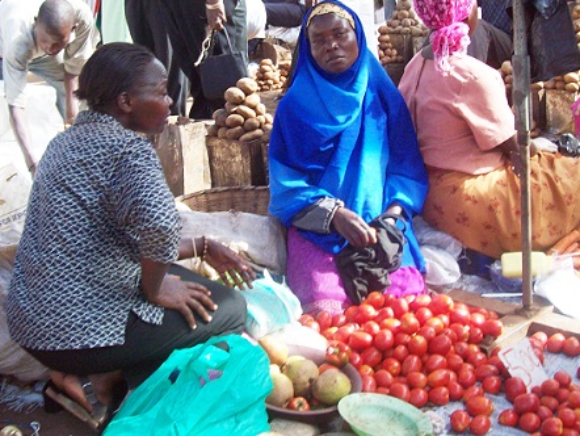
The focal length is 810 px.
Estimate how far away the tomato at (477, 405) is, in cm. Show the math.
Opposite edges: (464, 405), (493, 405)
Physical size ≈ 9.4 cm
Size in pixels = 493 - 464 = 29 px
Distance from the camera = focal length · physical size / size in pixels = 810 · 9.4 / 29 = 262.6 cm
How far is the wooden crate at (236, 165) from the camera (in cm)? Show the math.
Opposite edges: (208, 161), (267, 161)
Physical size ≈ 31.0 cm
Size in pixels = 267 - 208 = 59 px
Distance from the camera = focal length · physical size / size in pixels = 810 · 31.0 / 59 = 425.6 cm
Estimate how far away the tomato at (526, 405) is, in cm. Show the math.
Opposite edges: (512, 403), (539, 403)
Physical size ≈ 8.4 cm
Size in pixels = 539 - 512 = 27 px
Distance from the camera = focal length · physical size / size in pixels = 810 · 8.4 / 27 = 252.0 cm
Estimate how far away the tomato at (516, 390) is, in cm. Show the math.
Opposite edges: (512, 377), (512, 402)
Physical size ≈ 8.3 cm
Size in pixels = 402 - 377 = 25 px
Distance from the camera = focal length · physical size / size in pixels = 810 · 8.3 / 25 = 268.9 cm
